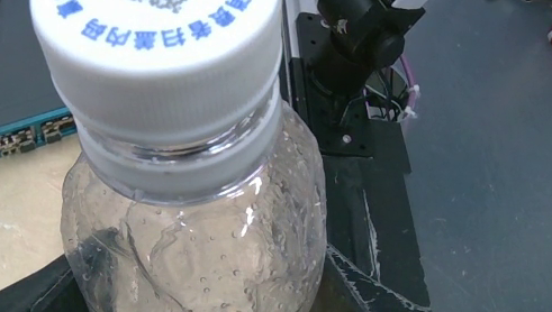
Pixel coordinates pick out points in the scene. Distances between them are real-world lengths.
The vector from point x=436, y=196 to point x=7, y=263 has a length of 42.3 centimetres.
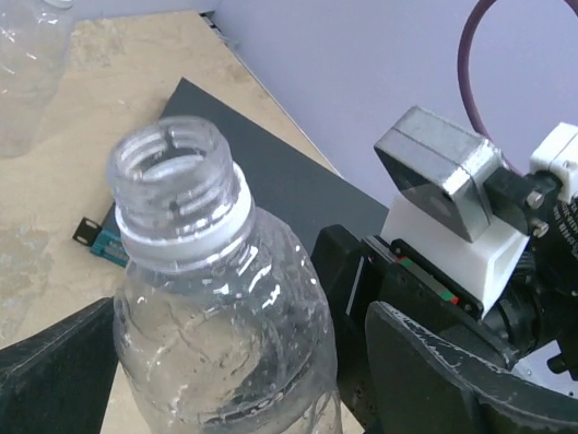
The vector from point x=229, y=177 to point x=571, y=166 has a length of 11.6 centimetres.
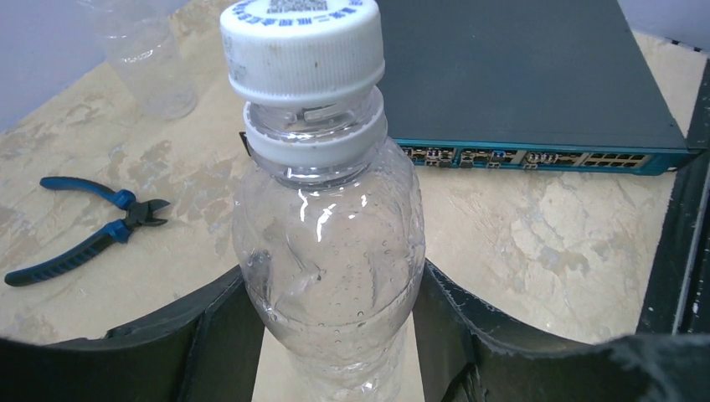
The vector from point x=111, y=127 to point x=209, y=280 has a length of 25.0 centimetres.
